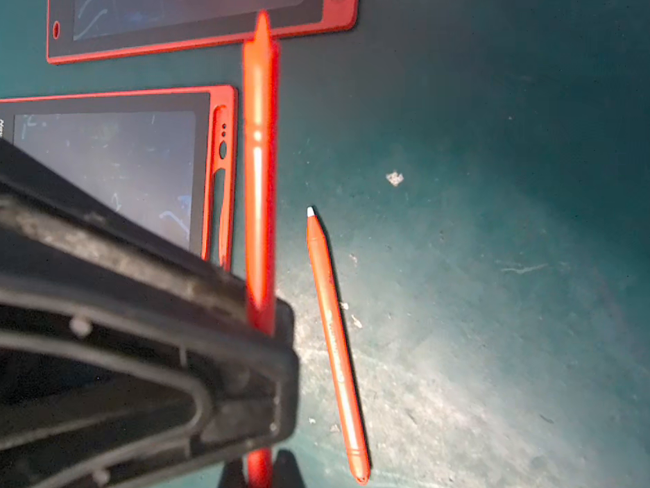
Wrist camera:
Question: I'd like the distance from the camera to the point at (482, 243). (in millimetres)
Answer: 199 millimetres.

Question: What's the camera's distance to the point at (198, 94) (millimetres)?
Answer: 242 millimetres.

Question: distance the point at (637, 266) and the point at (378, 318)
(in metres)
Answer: 0.094 metres.

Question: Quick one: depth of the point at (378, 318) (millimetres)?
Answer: 216 millimetres.

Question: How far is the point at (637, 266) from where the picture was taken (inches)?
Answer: 7.1 inches.

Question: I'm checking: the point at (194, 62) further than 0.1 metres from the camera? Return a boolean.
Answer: True

